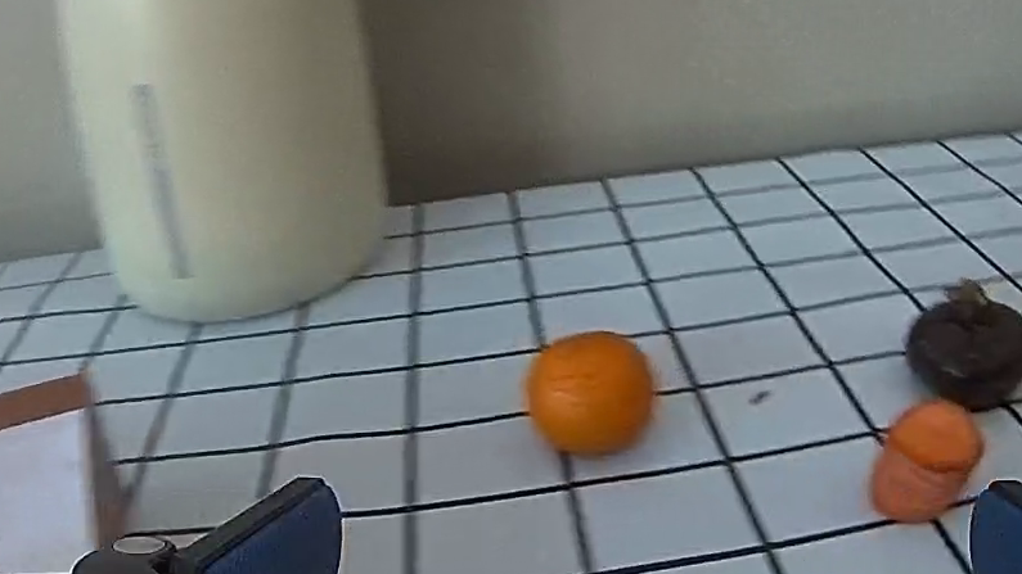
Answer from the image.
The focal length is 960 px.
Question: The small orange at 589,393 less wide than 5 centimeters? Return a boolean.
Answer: True

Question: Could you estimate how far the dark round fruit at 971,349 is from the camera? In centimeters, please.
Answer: 29.2 centimeters or so.

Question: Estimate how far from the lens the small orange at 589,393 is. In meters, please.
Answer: Maybe 0.275 meters.

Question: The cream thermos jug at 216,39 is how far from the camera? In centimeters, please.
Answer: 33.0 centimeters, roughly.

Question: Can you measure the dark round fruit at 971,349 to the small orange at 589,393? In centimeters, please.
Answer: Somewhere around 12.0 centimeters.

